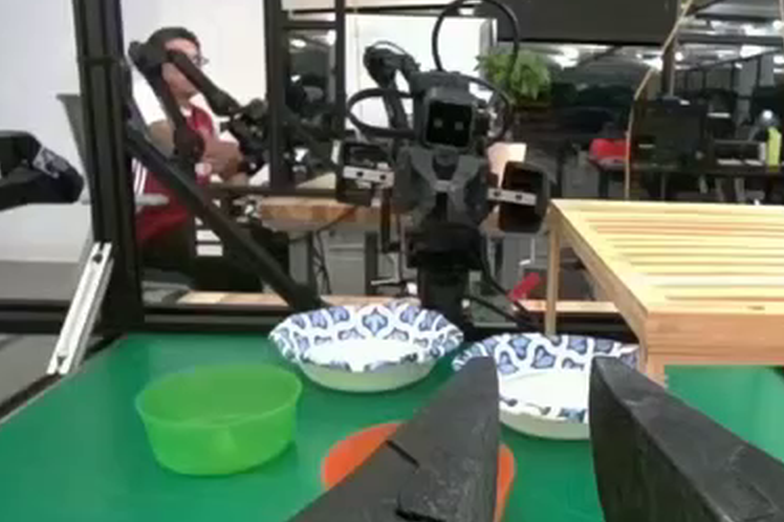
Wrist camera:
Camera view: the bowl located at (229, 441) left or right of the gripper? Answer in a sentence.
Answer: To bring the tool in line with the bowl located at (229, 441), nudge it left.
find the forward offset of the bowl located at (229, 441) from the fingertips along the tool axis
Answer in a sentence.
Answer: Only counting the approach direction, the bowl located at (229, 441) is forward of the fingertip plane by 10.5 in.
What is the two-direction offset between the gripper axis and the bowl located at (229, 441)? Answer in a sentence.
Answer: To line the gripper up with the bowl located at (229, 441) in its own frame, it should move 6.9 in to the left and 7.5 in down.
